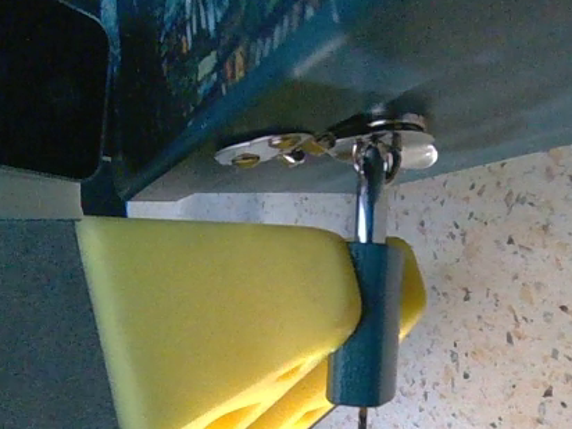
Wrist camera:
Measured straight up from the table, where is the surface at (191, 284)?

78 millimeters.

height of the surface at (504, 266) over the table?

0 millimeters.

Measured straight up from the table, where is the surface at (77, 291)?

91 millimeters.

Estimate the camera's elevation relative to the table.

97 millimeters.

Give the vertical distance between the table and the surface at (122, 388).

87 millimeters.

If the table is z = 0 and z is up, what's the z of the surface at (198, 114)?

73 millimeters.

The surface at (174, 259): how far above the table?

79 millimeters.

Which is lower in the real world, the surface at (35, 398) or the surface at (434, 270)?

The surface at (434, 270).

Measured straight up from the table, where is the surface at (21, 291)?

98 millimeters.

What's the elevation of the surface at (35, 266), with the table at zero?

96 millimeters.

